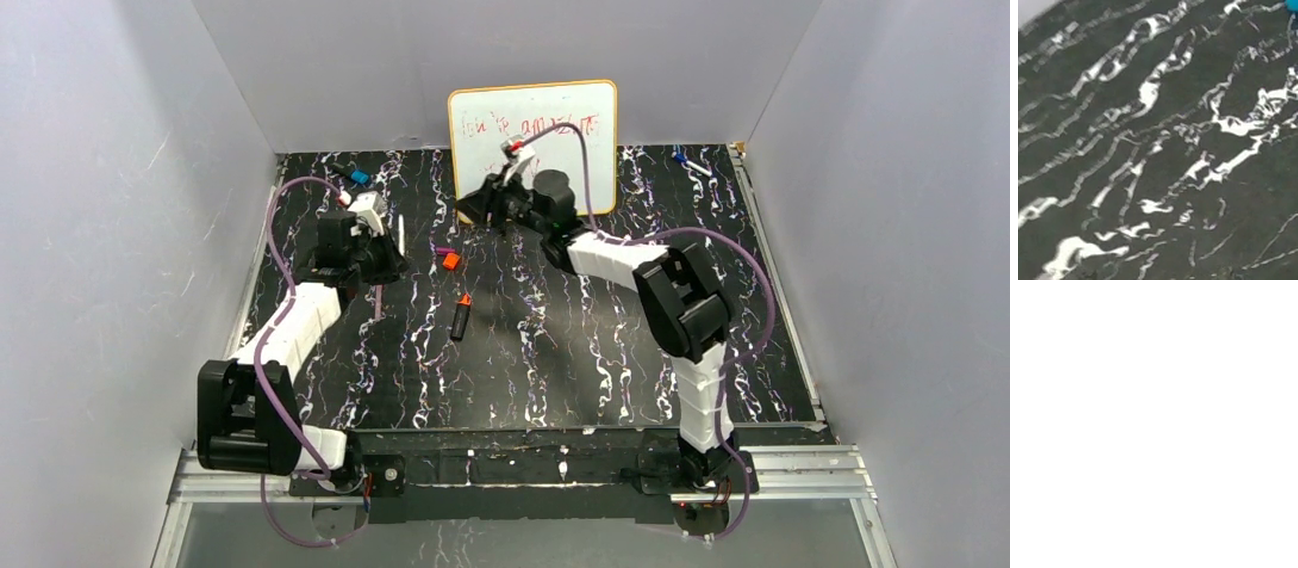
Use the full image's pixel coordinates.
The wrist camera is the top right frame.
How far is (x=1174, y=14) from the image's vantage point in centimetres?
49.4

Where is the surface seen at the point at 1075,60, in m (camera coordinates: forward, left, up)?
(0.499, 0.067, 0.064)

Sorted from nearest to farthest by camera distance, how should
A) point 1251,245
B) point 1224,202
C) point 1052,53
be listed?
1. point 1251,245
2. point 1224,202
3. point 1052,53

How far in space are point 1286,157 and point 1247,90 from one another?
2.71 inches

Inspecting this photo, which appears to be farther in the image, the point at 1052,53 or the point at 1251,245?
the point at 1052,53

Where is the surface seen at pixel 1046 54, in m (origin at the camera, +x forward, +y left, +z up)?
(0.518, 0.094, 0.071)

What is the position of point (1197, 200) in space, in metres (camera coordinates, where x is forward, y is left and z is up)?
(0.364, -0.025, -0.038)

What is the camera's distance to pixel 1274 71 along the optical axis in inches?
16.29

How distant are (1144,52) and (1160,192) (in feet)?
0.46

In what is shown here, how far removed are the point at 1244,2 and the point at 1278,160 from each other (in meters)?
0.16

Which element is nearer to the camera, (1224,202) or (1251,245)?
(1251,245)

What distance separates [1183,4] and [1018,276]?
0.844ft

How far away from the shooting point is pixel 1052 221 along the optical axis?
15.58 inches

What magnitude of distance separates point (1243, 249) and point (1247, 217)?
0.02 m

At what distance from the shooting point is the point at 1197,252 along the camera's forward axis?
0.34m

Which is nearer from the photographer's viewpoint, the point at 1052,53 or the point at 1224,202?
the point at 1224,202

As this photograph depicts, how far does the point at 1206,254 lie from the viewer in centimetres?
33.7

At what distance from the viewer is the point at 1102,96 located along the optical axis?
45.9 centimetres

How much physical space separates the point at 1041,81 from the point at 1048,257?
0.17 meters

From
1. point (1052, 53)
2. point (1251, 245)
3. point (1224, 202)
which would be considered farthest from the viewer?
point (1052, 53)

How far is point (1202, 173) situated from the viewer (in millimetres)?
376

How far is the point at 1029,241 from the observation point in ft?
1.28

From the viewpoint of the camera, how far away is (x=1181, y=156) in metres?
0.39
